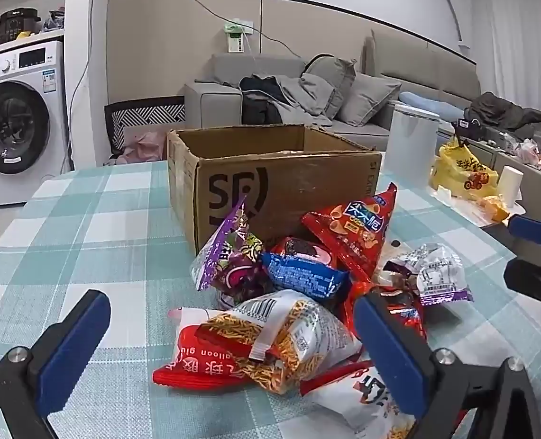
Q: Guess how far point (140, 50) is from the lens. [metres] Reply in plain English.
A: The depth is 1.95 metres.
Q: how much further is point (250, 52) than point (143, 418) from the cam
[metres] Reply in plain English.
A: Depth difference is 2.09 metres.
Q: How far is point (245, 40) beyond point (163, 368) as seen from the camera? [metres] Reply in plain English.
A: Roughly 2.00 metres farther from the camera.
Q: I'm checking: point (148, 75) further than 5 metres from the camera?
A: no
